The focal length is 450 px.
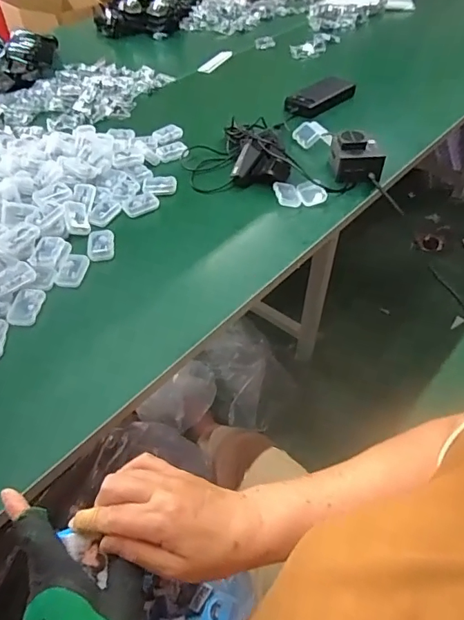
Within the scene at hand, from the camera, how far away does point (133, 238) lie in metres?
0.67

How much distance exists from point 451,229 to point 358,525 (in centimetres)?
167.2

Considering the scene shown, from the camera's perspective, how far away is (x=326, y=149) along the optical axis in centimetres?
84.3

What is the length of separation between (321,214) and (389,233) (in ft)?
3.59

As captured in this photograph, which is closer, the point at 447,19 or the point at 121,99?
the point at 121,99

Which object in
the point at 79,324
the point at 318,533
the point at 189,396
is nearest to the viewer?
the point at 318,533

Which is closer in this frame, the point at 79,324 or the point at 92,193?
the point at 79,324

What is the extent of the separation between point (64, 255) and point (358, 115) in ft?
4.66

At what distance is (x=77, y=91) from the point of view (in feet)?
3.22

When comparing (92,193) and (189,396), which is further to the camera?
(189,396)

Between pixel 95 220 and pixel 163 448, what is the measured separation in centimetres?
47.0

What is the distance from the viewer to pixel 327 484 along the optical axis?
40.9 cm

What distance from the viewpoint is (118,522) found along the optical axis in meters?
0.35

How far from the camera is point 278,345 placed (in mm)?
1339

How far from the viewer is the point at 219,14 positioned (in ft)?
4.41

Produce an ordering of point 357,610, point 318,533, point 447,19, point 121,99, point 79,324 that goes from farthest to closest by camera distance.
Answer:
point 447,19
point 121,99
point 79,324
point 318,533
point 357,610

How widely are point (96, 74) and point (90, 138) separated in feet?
1.15

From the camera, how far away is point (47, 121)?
893 mm

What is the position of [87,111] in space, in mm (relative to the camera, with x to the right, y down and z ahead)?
(-303, -414, 919)

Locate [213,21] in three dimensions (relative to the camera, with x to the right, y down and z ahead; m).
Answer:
(-0.057, -0.841, 1.320)

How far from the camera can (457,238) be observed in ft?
5.69

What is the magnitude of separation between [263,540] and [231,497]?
45 mm

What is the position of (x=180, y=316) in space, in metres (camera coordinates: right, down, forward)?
(-0.071, 0.009, 0.611)
